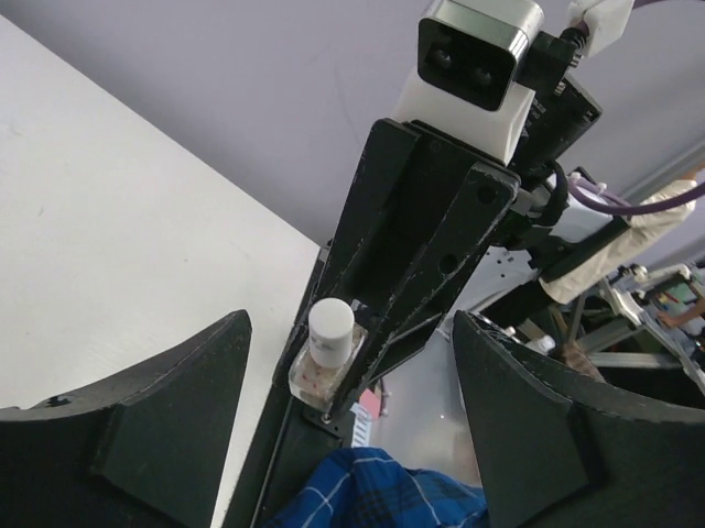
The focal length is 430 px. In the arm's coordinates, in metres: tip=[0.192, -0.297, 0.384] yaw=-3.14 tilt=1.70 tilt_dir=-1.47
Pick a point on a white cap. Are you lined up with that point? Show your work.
White cap: pixel (332, 318)
Where the gripper would land if lowered vertically: (344, 325)
Error right in the image ≈ -0.004 m
Error up in the image ≈ 0.002 m
Image right, in the arm's axes = (cos(yaw), sin(yaw)) = (cos(-3.14), sin(-3.14)) = (-1.000, -0.002)
Image up, in the arm's axes = (-sin(yaw), cos(yaw)) = (0.002, -1.000)
Move = error right × image right + error up × image up = -0.004 × (-1.000, -0.002) + 0.002 × (0.002, -1.000) = (0.004, -0.002) m
Target = tip + move = (0.192, -0.297) + (0.004, -0.002) = (0.196, -0.299) m
Length of the move = √(0.004² + (-0.002)²) = 0.004 m
Lined up (within 0.02 m)? 0.004 < 0.02, so yes
